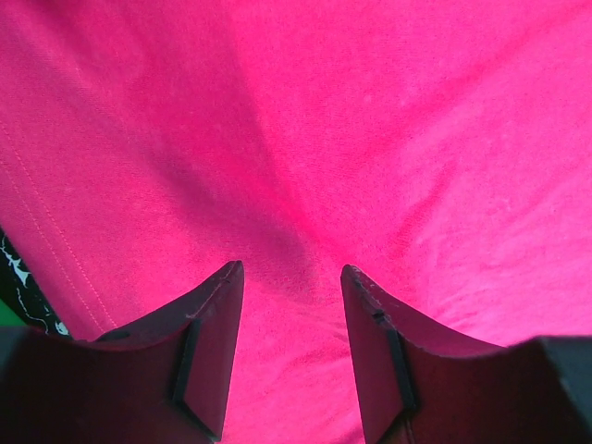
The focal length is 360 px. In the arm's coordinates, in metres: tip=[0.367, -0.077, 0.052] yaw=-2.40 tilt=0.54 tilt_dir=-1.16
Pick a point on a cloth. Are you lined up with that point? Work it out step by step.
Cloth: at (401, 139)
Spot straight below the gripper: (279, 237)
Offset right in the picture ≈ 0.059 m
Offset up in the picture ≈ 0.049 m
Picture right, in the arm's axes = (cos(yaw), sin(yaw)) = (cos(-2.40), sin(-2.40)) = (-0.737, -0.675)
Picture up, in the arm's axes = (-sin(yaw), cos(yaw)) = (0.675, -0.737)
Move = offset right × picture right + offset up × picture up = 0.059 × (-0.737, -0.675) + 0.049 × (0.675, -0.737) = (-0.010, -0.076) m
Target = tip + move = (0.367, -0.077) + (-0.010, -0.076) = (0.357, -0.153) m
Distance to move = √((-0.010)² + (-0.076)²) = 0.077 m
Lined up (within 0.02 m)? 0.077 ≥ 0.02, so no
